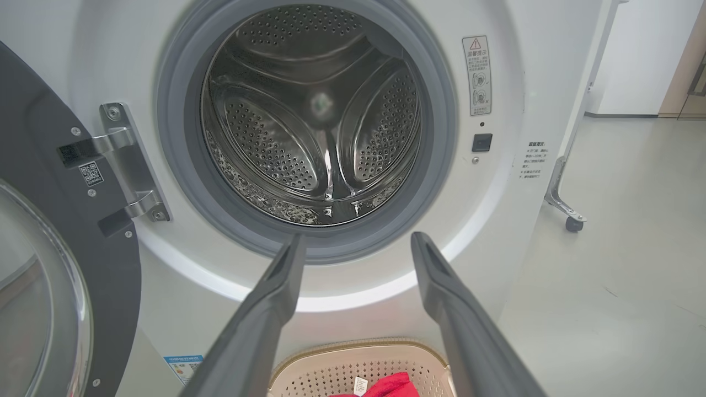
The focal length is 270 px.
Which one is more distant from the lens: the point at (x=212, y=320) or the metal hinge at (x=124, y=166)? The point at (x=212, y=320)
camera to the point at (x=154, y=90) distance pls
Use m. Around 0.266 metres
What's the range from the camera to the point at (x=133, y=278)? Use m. Around 0.285 metres
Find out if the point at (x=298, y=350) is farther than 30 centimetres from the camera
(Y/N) Y
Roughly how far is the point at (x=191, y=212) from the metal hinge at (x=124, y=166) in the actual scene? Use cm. Around 8.6 centimetres
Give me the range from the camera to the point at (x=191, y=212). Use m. Around 0.338 metres
